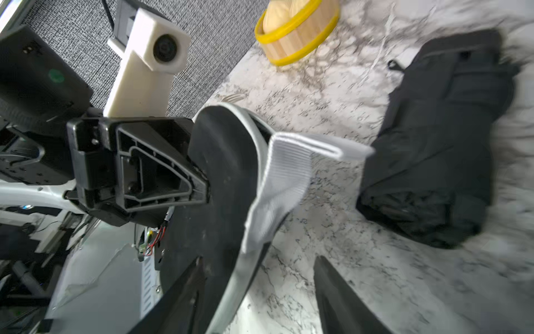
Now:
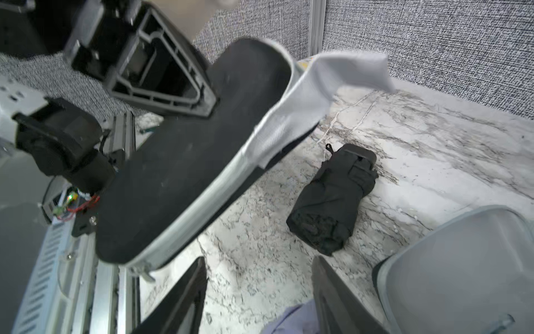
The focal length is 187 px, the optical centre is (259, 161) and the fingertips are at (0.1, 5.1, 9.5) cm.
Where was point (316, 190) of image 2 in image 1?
[391, 150]
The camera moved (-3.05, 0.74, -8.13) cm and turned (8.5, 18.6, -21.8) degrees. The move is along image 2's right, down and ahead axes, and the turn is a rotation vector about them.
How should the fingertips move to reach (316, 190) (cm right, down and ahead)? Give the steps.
In image 1: (391, 150)
Lens distortion: small, but non-square pixels can throw off triangulation
Depth ~ 25.2 cm
Right of the camera ~ 7.7 cm
Down from the camera ~ 3.6 cm
From the fingertips = (right, down, depth) - fingertips = (7.7, 3.6, 25.2) - (0.1, 5.1, 9.5) = (7.6, -1.5, 15.7) cm
Would the fingertips close on that exact spot? no
